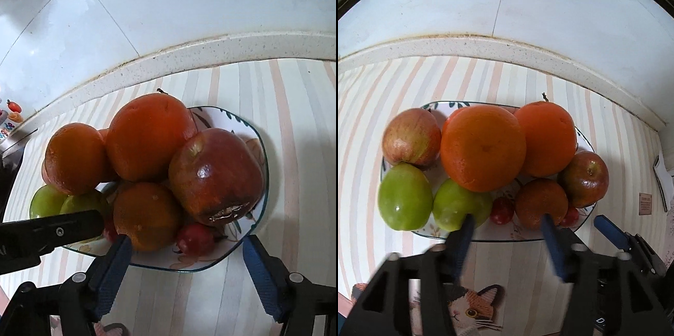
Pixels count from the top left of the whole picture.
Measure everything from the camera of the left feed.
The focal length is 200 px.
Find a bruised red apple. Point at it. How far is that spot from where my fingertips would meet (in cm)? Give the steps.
Where the fingertips would meet: at (188, 241), depth ≈ 12.9 cm
Bruised red apple: at (217, 177), depth ≈ 11.8 cm
Forward = object depth - fingertip depth = 11.8 - 12.9 = -1.1 cm
Right of the fingertips ≈ 1.7 cm
Down from the fingertips ≈ -4.2 cm
Total distance = √(forward² + right² + down²) = √((-1.1)² + 1.7² + (-4.2)²) = 4.7 cm
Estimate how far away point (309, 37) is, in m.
0.176
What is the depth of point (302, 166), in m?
0.162
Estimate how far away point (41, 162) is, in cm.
36.8
